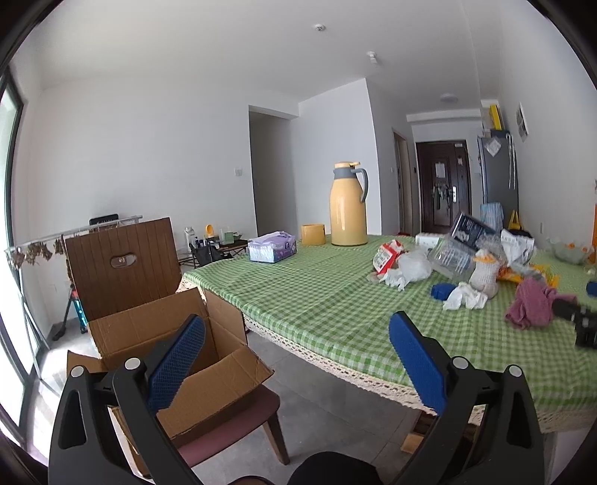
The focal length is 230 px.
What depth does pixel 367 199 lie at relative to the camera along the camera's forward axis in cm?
303.2

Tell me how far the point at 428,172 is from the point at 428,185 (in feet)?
0.889

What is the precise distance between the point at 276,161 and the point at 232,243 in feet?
7.380

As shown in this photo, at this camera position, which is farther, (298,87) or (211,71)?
(298,87)

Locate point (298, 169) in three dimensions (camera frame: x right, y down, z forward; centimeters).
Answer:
(4.4, -137.9, 377.2)

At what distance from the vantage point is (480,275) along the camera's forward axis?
302 millimetres

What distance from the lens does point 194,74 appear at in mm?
2071

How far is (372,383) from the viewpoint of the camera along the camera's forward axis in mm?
225

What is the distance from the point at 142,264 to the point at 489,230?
3.078ft

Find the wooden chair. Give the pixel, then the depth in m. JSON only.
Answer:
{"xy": [122, 261], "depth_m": 0.570}

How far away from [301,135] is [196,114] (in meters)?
1.852

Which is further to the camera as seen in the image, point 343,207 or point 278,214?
point 278,214

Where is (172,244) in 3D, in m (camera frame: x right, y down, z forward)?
(-0.412, -0.019, 0.694)

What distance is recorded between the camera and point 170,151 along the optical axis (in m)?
2.149

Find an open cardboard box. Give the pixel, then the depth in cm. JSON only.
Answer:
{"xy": [146, 329], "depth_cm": 40.6}

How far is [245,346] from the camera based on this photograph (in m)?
0.408

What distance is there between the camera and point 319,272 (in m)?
0.547

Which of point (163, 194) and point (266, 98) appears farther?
point (266, 98)

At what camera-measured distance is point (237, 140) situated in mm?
2789
